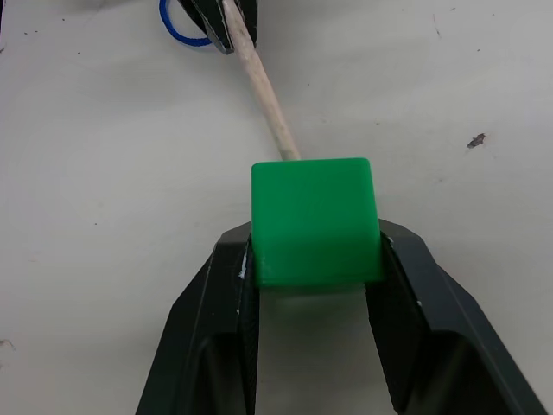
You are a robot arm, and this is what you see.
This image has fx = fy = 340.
depth offset the spot at pixel column 468, row 117 relative to the spot at pixel column 403, row 254: 38 millimetres.
camera-nearest of the spot at pixel column 357, row 201 and the spot at pixel column 340, row 85: The spot at pixel column 357, row 201.
greater camera distance (the spot at pixel column 331, row 249, the spot at pixel column 497, row 160): The spot at pixel column 497, row 160.
range to the spot at pixel column 529, row 230: 94 millimetres.
